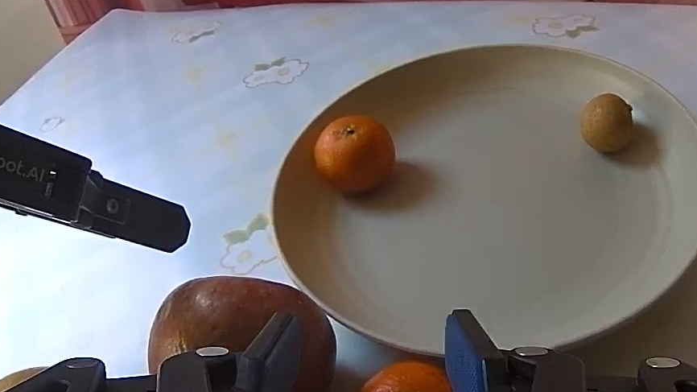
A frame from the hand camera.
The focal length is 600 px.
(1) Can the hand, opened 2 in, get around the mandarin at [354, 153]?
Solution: yes
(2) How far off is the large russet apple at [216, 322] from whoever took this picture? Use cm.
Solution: about 16.7 cm
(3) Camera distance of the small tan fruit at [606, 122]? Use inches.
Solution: about 10.4 in
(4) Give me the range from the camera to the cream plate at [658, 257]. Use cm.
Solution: about 21.6 cm
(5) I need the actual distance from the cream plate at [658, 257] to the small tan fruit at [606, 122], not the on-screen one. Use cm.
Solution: about 7.5 cm
